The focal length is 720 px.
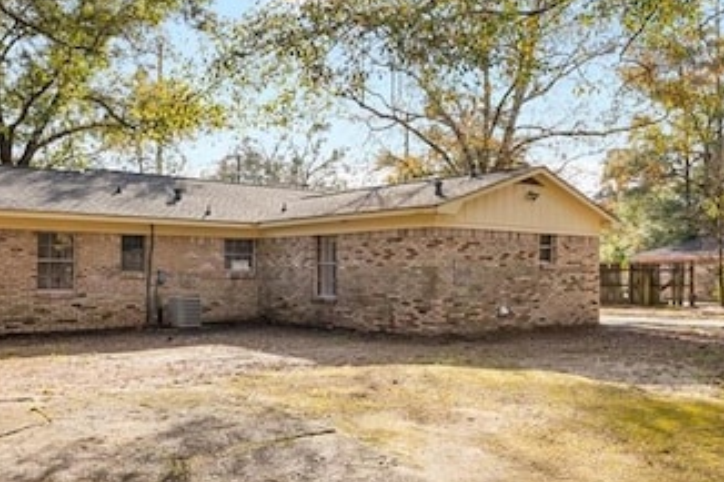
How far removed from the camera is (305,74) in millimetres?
8410

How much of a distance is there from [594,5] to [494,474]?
235 inches

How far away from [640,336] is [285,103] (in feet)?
31.0

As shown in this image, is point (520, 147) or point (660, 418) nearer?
point (660, 418)

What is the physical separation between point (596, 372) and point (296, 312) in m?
7.76

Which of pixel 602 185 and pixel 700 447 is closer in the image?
pixel 700 447

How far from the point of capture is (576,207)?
635 inches

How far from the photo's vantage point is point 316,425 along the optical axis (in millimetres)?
6182

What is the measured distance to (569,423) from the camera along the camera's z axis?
6501 mm

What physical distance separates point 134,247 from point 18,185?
2.66m

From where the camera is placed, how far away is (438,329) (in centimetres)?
1347

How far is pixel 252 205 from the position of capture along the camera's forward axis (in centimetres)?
1797

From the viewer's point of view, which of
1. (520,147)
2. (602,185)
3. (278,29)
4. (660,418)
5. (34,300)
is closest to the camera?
(660,418)

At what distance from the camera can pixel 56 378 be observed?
8713 mm

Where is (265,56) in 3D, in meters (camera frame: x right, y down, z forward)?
(-1.13, -2.12, 8.34)

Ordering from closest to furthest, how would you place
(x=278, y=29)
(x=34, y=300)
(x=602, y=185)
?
1. (x=278, y=29)
2. (x=34, y=300)
3. (x=602, y=185)

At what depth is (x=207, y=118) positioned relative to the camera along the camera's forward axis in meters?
10.6

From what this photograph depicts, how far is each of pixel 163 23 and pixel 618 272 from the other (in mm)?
22982

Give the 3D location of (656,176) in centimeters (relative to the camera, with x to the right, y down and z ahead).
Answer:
(1235, -267, 3087)

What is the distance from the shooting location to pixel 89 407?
674 centimetres

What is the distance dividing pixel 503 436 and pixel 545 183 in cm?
1017

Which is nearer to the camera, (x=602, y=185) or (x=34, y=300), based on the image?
(x=34, y=300)

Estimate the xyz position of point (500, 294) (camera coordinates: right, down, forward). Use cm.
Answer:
(278, 109, 1456)
